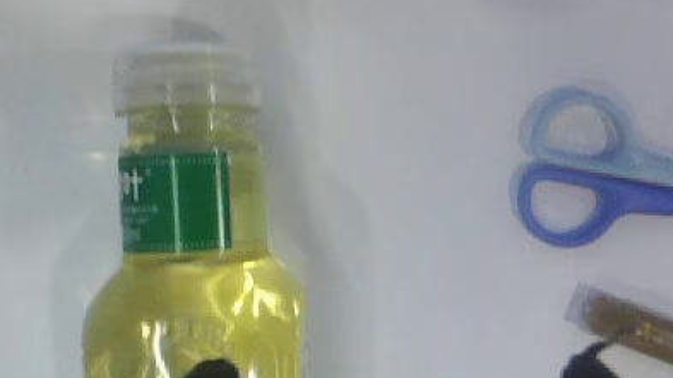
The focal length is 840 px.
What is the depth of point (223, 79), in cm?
23.1
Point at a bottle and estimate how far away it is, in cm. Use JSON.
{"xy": [199, 291], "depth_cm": 22.4}
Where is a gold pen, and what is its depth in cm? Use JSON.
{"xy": [617, 320], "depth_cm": 28.2}
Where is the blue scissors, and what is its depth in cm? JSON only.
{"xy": [632, 180], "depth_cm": 28.4}
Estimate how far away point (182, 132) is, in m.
0.226
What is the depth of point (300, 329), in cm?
23.9
